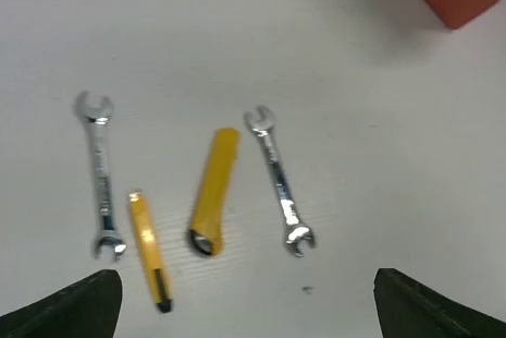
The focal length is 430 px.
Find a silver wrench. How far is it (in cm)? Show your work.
Location: (261, 123)
Opposite edges: (256, 111), (300, 241)
Size in pixels = sqrt((300 - 256)^2 + (241 - 111)^2) = 137 px
Actual size: about 13.8 cm
Depth = focal length * actual size / size in pixels = 430 * 13.8 / 137 = 43.3 cm
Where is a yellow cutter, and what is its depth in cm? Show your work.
Location: (149, 252)
Opposite edges: (133, 192), (166, 312)
Size in pixels = sqrt((166 - 133)^2 + (312 - 192)^2) = 124 px
Actual size: about 10.6 cm
Depth = focal length * actual size / size in pixels = 430 * 10.6 / 124 = 36.8 cm
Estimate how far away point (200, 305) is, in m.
0.38
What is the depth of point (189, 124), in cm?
39.9
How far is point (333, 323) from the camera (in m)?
0.42
